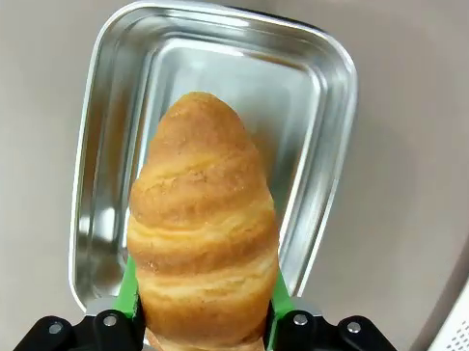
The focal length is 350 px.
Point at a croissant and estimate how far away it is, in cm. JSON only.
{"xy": [203, 223], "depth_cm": 10.2}
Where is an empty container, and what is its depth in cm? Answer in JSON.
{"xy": [186, 67], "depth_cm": 19.5}
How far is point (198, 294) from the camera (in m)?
0.10
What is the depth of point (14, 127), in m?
0.23
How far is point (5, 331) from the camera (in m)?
0.29
